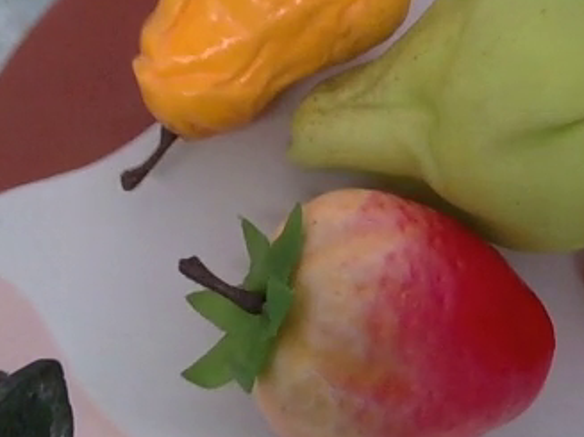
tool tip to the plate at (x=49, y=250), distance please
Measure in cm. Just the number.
12
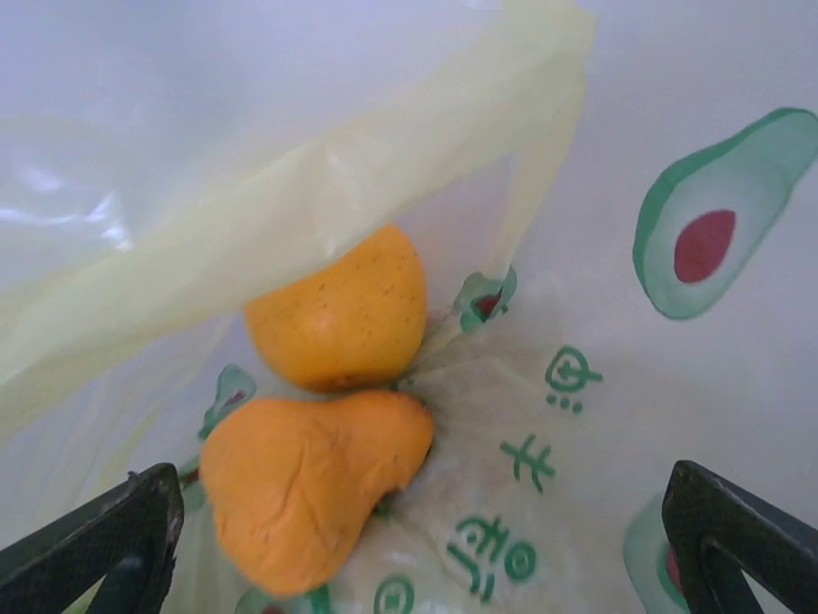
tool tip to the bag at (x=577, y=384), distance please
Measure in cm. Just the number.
11
